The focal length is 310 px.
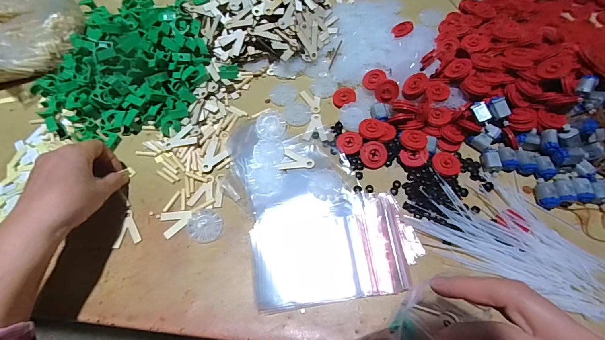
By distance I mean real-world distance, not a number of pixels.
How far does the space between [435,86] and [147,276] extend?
0.411 meters

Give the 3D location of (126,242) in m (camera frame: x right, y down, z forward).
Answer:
(-0.200, 0.083, 0.354)

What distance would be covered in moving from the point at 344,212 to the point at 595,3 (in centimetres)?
56.2

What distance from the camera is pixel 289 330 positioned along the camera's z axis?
0.304 meters

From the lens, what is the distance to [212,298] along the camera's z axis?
0.324 meters

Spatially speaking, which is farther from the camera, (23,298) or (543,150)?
(543,150)

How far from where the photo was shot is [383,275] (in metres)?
0.317

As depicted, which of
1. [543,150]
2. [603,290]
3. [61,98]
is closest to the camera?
[603,290]

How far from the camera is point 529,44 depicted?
42.9 centimetres

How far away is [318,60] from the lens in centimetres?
47.0

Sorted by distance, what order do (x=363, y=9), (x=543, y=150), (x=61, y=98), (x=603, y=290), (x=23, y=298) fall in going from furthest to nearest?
(x=363, y=9) → (x=61, y=98) → (x=543, y=150) → (x=603, y=290) → (x=23, y=298)

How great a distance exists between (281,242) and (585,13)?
0.610 meters

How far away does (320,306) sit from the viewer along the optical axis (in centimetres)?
31.3

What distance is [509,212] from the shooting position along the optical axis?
1.133 feet

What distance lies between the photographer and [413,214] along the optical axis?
1.166 ft

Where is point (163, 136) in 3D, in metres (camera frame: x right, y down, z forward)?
(-0.187, -0.045, 0.417)

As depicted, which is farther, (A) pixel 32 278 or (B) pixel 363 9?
(B) pixel 363 9

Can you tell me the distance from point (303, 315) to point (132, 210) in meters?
0.235

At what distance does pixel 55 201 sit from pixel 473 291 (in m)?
0.348

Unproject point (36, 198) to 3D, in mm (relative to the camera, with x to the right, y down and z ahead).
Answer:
(-238, 26, 277)

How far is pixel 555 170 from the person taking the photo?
1.180 ft

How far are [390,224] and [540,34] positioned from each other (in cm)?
36.6

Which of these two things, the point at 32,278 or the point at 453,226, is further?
the point at 453,226
